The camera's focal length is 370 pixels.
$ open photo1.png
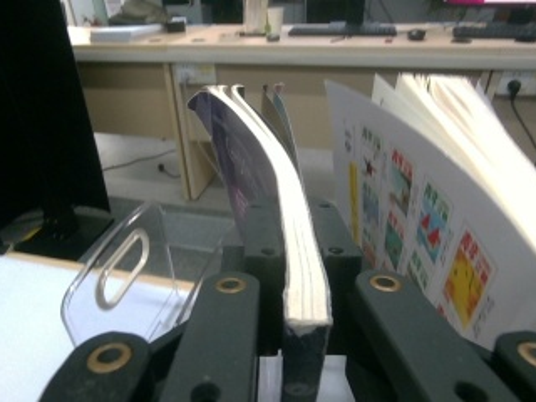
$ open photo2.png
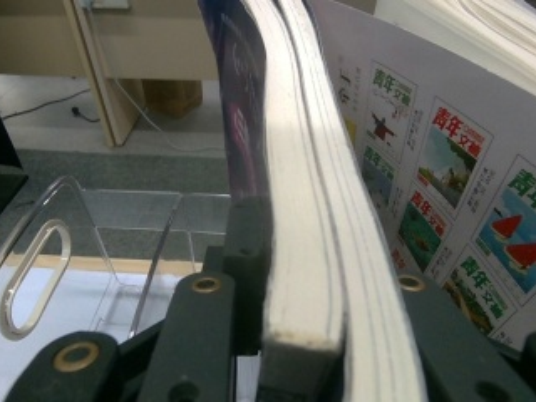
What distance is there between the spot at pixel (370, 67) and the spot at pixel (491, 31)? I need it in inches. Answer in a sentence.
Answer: Taking depth into account, the spot at pixel (370, 67) and the spot at pixel (491, 31) are 1.6 in apart.
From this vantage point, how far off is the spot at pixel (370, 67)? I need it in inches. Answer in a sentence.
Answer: The range from the camera to the spot at pixel (370, 67) is 5.6 in.
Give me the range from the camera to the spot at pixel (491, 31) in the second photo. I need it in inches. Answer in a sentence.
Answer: Measured from the camera, the spot at pixel (491, 31) in the second photo is 4.7 in away.
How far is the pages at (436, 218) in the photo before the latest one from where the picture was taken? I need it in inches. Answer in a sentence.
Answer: The estimated depth of the pages at (436, 218) in the photo before the latest one from the camera is 5.8 in.
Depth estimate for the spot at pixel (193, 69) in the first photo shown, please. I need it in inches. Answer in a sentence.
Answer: The camera is separated from the spot at pixel (193, 69) in the first photo shown by 57.7 in.
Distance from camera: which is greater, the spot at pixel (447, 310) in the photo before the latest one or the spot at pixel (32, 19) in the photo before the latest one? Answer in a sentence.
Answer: For the spot at pixel (447, 310) in the photo before the latest one versus the spot at pixel (32, 19) in the photo before the latest one, the deeper object is the spot at pixel (32, 19) in the photo before the latest one.
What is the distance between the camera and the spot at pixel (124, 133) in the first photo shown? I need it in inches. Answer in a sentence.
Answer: Looking through the camera, the spot at pixel (124, 133) in the first photo shown is about 68.3 in away.
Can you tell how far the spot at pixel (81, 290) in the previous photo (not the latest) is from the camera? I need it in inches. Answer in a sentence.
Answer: Along the camera's viewing axis, the spot at pixel (81, 290) in the previous photo (not the latest) is 10.1 in out.
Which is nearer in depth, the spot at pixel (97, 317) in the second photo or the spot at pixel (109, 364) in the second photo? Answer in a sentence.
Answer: Looking at the spot at pixel (97, 317) in the second photo and the spot at pixel (109, 364) in the second photo, what sits nearer the lens is the spot at pixel (109, 364) in the second photo.
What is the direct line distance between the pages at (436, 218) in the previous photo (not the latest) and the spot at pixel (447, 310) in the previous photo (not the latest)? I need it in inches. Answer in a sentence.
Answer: The 3D distance between the pages at (436, 218) in the previous photo (not the latest) and the spot at pixel (447, 310) in the previous photo (not the latest) comes to 1.4 in.
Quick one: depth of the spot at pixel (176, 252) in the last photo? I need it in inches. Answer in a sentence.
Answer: The range from the camera to the spot at pixel (176, 252) in the last photo is 12.1 in.
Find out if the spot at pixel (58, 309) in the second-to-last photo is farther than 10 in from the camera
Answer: Yep
